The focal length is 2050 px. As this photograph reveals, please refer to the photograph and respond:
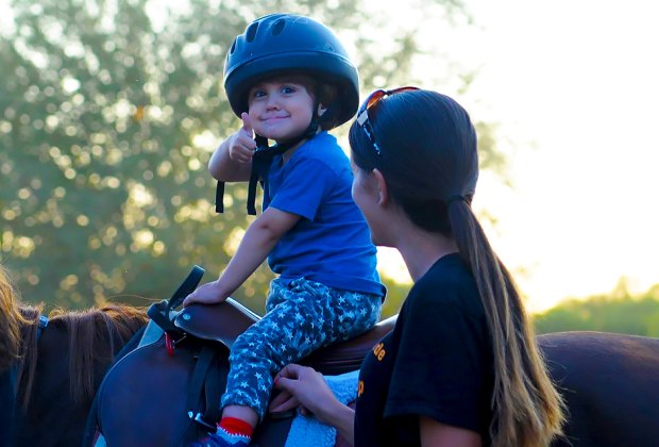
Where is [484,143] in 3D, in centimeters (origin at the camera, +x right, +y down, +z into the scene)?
(330, -171, 4366)

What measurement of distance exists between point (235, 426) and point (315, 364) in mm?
626

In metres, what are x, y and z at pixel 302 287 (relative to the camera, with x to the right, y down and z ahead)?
(-0.10, 0.24, 7.59)

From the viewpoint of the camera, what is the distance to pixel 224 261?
44375mm

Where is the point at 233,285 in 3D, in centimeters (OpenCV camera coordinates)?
(-37, 24, 785)

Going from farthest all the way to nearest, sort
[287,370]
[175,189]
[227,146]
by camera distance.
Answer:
[175,189] > [227,146] > [287,370]

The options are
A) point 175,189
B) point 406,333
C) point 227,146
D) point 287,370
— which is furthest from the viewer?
point 175,189

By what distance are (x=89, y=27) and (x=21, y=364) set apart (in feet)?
123

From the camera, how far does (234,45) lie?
8555mm

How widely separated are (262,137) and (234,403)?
5.86 ft

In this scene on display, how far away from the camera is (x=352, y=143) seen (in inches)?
216

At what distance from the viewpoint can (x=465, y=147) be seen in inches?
201

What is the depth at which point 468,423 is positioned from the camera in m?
4.70

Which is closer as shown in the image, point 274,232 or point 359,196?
point 359,196

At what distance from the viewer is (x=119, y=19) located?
45.4 m

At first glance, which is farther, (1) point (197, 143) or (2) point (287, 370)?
(1) point (197, 143)

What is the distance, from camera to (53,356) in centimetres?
845

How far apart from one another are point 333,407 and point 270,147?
202cm

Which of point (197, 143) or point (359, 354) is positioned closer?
point (359, 354)

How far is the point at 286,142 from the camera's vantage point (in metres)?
8.23

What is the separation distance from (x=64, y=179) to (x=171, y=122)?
3025 millimetres

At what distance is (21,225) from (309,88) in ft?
118

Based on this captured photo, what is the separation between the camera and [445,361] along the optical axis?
15.5 feet
